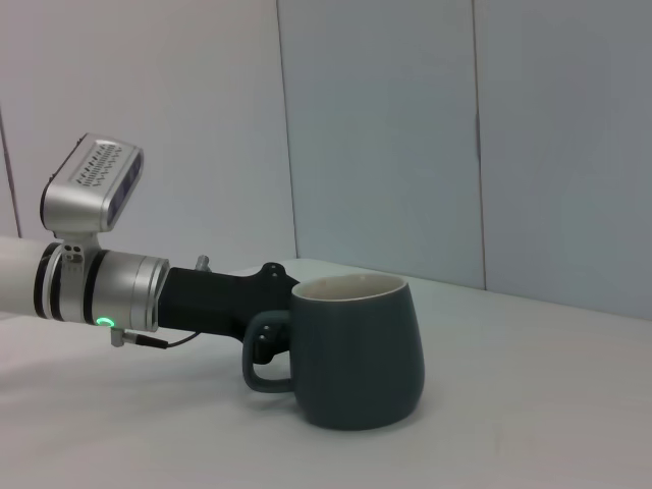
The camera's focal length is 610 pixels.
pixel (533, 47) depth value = 60 cm
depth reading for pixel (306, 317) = 41 cm
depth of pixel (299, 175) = 96 cm
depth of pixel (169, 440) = 41 cm
